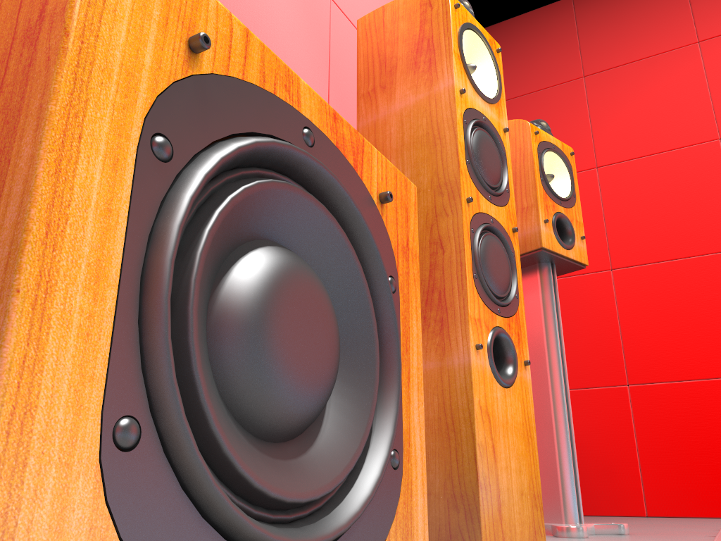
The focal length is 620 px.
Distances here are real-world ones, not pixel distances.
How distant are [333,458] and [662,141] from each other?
282cm

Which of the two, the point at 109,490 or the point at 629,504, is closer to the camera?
the point at 109,490

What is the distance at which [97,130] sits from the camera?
0.27 m

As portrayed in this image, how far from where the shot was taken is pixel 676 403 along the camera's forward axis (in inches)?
95.9

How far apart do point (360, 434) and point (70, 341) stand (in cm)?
23

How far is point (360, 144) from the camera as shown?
0.50 m

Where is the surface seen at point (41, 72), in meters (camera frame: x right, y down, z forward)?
(-0.14, -0.08, 0.27)

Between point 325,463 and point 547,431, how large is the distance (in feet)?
3.92

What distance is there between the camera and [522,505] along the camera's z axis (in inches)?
38.0

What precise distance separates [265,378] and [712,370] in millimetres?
2523

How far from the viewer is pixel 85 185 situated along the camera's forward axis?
26 centimetres

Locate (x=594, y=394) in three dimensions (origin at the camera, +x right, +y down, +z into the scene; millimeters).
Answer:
(974, 517, 2598)

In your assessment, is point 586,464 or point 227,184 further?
point 586,464

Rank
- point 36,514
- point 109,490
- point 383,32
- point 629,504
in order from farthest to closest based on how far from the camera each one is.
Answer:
1. point 629,504
2. point 383,32
3. point 109,490
4. point 36,514

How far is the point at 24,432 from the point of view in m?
0.22

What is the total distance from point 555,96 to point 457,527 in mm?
2661

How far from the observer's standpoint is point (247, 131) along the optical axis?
1.20ft

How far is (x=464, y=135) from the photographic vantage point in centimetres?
109

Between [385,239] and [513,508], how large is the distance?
0.62m

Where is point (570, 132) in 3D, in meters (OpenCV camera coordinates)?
(1.01, -0.66, 3.00)

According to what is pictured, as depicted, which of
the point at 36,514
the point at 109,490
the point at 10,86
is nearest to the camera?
the point at 36,514

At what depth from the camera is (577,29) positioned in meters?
3.14

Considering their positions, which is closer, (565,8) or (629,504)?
(629,504)
